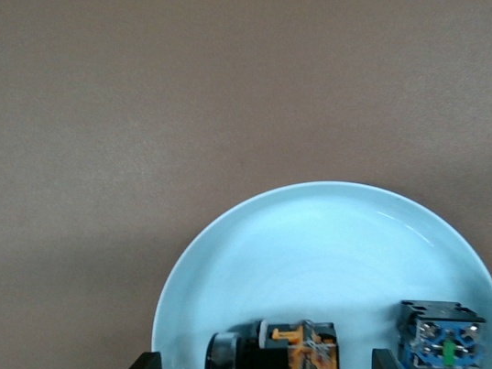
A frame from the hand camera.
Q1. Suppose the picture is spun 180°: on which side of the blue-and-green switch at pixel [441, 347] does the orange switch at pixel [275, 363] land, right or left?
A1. Right

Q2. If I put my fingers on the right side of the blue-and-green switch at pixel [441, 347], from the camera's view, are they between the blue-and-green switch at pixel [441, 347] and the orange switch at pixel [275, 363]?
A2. No

